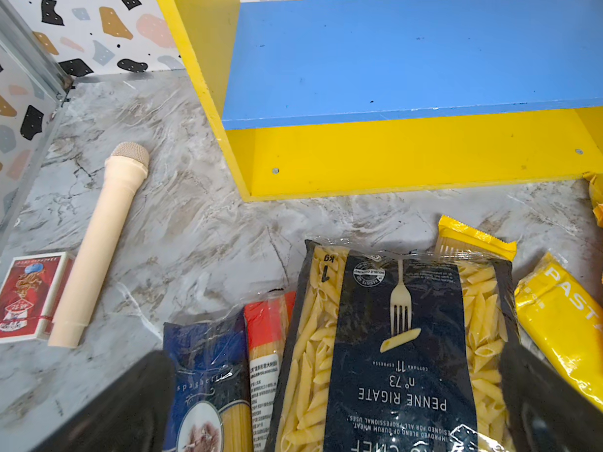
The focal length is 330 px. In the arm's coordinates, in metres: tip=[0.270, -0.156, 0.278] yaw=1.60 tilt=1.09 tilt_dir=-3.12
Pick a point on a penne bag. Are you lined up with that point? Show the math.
Penne bag: pixel (401, 330)
Spot straight below the gripper: (332, 413)
Gap right in the image: about 0.059 m
Gap up in the image: about 0.053 m
Image right, in the arm's axes = (cos(yaw), sin(yaw)) = (cos(1.60), sin(1.60)) = (-0.029, 1.000)
Image up, in the arm's axes = (-sin(yaw), cos(yaw)) = (-1.000, -0.029)
Move = gap right * image right + gap up * image up = 0.059 * (-0.029, 1.000) + 0.053 * (-1.000, -0.029) = (-0.055, 0.057) m
Goal = tip + move = (0.270, -0.156) + (-0.055, 0.057) = (0.215, -0.099) m
Length of the move = sqrt((-0.055)^2 + 0.057^2) = 0.079 m
Lined up (within 0.02 m)? 0.079 >= 0.02, so no
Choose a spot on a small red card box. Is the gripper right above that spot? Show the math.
Small red card box: pixel (30, 293)
Spot straight below the gripper: (332, 413)
Gap right in the image: about -0.326 m
Gap up in the image: about 0.110 m
Image right, in the arm's axes = (cos(yaw), sin(yaw)) = (cos(1.60), sin(1.60)) = (-0.029, 1.000)
Image up, in the arm's axes = (-sin(yaw), cos(yaw)) = (-1.000, -0.029)
Move = gap right * image right + gap up * image up = -0.326 * (-0.029, 1.000) + 0.110 * (-1.000, -0.029) = (-0.101, -0.329) m
Goal = tip + move = (0.270, -0.156) + (-0.101, -0.329) = (0.169, -0.485) m
Length of the move = sqrt((-0.101)^2 + (-0.329)^2) = 0.344 m
Lined up (within 0.02 m)? 0.344 >= 0.02, so no
